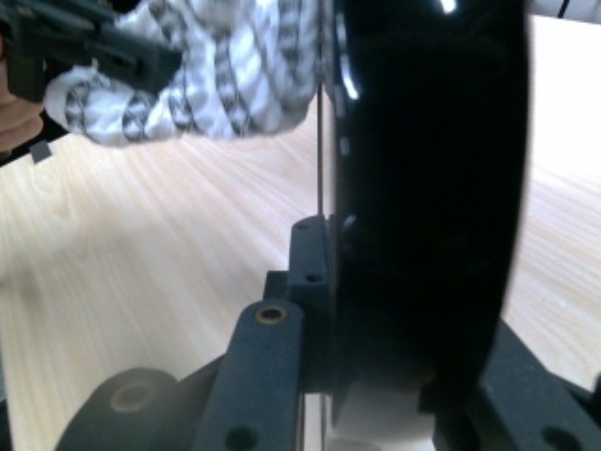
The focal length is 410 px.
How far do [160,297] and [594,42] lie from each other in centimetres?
45.4

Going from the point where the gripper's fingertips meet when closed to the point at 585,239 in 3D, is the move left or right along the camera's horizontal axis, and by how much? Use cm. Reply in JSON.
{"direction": "right", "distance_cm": 16.0}

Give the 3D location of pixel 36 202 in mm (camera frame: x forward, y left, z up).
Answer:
(404, 259, 23)

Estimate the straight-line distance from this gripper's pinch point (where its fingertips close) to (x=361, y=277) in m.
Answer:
0.060

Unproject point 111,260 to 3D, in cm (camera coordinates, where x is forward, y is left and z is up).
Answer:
(32.0, 14.7, -2.7)

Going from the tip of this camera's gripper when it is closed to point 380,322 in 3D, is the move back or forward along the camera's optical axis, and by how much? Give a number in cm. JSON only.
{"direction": "back", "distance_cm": 5.7}

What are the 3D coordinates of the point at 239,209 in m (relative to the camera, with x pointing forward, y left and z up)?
(0.328, 0.049, 0.013)

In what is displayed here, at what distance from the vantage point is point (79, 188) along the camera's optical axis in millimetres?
403

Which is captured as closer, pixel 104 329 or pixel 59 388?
pixel 59 388

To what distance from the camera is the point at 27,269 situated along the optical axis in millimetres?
334

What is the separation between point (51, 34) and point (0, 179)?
1.161ft

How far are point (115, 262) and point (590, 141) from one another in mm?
369

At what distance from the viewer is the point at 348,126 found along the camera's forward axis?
1.86 inches

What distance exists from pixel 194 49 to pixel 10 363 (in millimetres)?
238

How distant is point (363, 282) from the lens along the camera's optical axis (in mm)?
53

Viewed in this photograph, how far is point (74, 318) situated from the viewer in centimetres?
28.7

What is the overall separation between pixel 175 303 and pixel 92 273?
0.279 feet

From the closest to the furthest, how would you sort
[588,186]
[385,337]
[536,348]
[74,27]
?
[385,337] < [74,27] < [536,348] < [588,186]

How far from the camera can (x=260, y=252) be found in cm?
29.1

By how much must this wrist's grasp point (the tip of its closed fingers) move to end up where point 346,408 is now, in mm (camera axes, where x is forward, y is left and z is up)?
(-46, 4, -23)

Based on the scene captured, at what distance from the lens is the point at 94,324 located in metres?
0.279

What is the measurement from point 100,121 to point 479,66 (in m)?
0.210

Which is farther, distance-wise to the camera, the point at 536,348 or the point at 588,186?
the point at 588,186

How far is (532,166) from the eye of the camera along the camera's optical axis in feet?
0.957

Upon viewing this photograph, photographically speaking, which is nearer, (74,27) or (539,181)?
(74,27)

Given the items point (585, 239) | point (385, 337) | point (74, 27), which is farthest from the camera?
point (585, 239)

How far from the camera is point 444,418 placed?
65 millimetres
